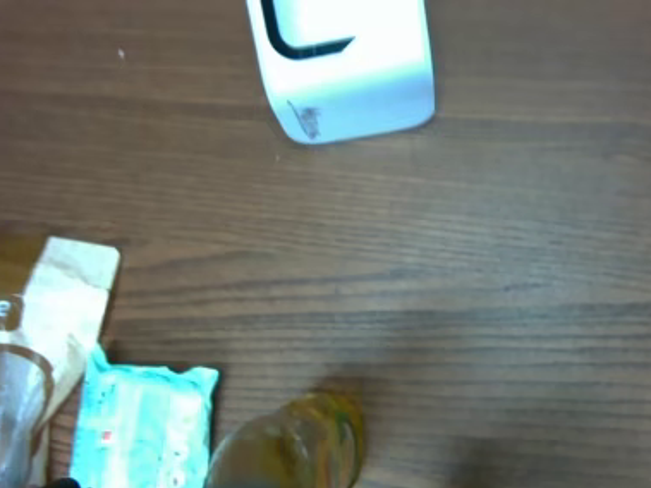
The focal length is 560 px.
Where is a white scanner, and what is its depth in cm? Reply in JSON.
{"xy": [342, 48], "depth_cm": 28.1}
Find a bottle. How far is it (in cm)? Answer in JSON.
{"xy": [289, 461], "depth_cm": 20.9}
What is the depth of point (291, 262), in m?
0.34
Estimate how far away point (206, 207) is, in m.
0.35
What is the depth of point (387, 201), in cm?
34.0
